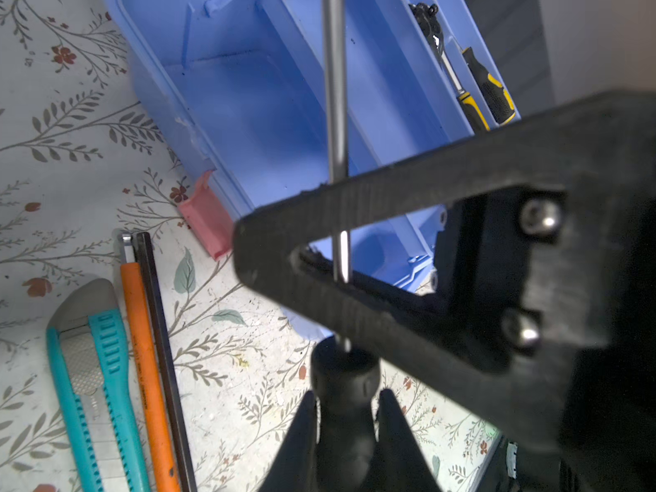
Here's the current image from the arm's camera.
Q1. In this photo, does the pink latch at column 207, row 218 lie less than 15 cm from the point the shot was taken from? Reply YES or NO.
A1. NO.

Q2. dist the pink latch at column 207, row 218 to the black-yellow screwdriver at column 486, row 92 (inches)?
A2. 11.3 in.

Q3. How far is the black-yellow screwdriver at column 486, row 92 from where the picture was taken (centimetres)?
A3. 27.3 cm.

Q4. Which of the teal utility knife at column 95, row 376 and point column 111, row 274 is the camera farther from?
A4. Point column 111, row 274.

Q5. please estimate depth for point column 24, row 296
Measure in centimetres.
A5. 17.6 cm.

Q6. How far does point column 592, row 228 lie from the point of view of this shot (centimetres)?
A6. 4.5 cm.

